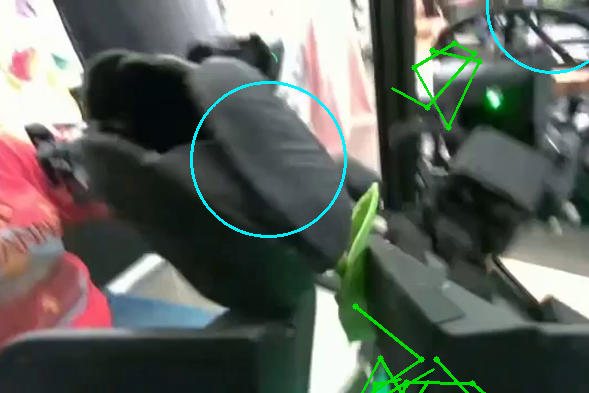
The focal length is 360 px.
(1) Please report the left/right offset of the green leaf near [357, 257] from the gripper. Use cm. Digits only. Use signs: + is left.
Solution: -0.6
